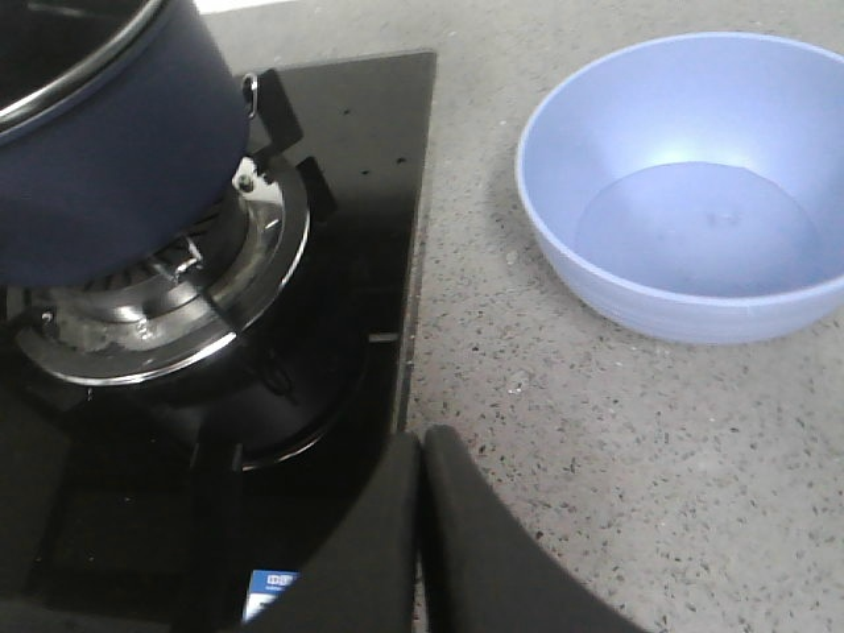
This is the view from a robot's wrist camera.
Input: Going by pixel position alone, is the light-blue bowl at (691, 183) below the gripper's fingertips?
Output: no
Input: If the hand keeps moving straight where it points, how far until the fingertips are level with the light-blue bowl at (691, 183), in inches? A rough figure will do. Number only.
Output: 9
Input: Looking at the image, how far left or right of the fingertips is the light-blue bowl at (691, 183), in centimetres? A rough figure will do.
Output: 13 right
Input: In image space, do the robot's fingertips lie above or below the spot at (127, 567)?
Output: above
